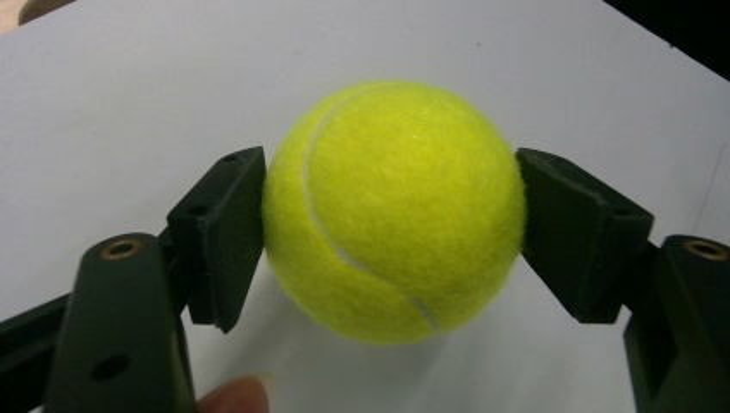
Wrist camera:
> Work out how far pixel [479, 222] is from the camera's viewpoint. Use millimetres.
87 millimeters
> Find the ball. Give the pixel, then the depth in millimetres.
[393, 210], 84 millimeters
